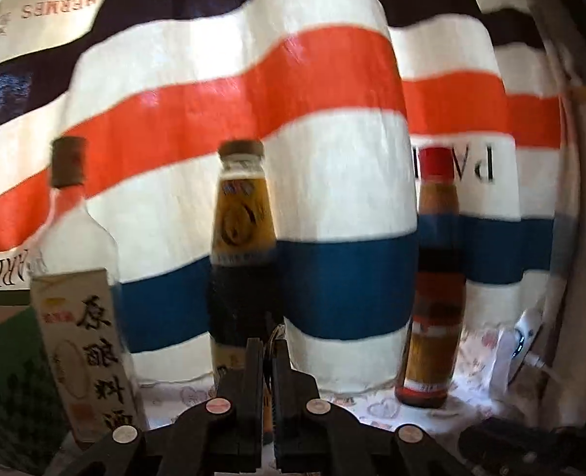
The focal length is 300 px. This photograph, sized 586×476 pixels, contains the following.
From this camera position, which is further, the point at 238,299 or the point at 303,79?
the point at 238,299

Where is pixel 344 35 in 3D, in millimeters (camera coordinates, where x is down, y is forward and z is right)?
(-133, 162, 37)

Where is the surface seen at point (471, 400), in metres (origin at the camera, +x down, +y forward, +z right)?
(0.164, 0.244, 0.198)

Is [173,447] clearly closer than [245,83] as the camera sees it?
Yes

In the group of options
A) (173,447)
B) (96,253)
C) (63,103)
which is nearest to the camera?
(173,447)

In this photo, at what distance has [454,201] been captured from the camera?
0.827ft

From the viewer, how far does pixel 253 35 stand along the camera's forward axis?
19.5 cm

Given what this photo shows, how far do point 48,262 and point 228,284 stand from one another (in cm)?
12.8

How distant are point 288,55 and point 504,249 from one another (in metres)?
0.25

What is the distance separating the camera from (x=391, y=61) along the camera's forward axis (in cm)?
17.6

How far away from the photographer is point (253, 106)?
213mm

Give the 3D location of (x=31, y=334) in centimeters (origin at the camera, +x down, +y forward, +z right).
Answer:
(7.1, 16.0, -20.6)

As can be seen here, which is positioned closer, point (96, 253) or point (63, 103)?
point (96, 253)

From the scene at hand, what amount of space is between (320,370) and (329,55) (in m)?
0.21

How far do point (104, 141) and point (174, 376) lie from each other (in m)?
0.21

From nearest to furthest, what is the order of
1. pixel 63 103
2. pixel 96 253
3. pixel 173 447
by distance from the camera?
pixel 173 447 → pixel 96 253 → pixel 63 103

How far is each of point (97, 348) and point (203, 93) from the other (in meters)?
0.20

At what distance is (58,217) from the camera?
0.16 meters

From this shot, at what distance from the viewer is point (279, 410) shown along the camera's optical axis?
0.238ft

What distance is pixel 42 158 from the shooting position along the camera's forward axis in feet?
0.66

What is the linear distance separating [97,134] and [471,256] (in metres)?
0.34

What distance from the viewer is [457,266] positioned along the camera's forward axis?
9.90 inches

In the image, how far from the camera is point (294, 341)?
210 mm
